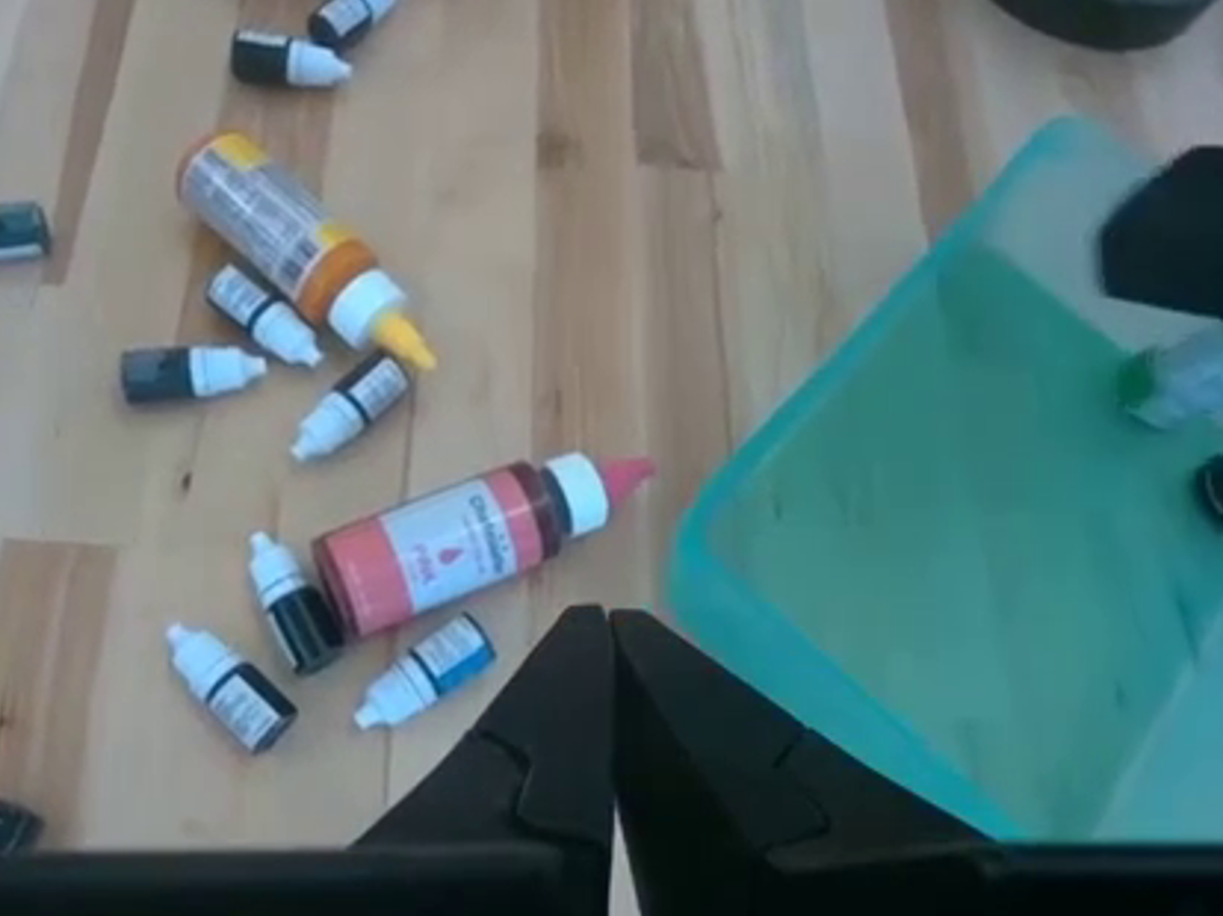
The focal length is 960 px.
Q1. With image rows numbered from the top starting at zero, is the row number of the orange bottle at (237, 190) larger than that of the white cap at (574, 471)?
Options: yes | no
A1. no

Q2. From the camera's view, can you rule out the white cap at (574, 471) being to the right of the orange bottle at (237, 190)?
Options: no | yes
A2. no

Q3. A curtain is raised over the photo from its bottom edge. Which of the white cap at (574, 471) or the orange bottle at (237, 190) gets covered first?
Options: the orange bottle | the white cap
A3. the white cap

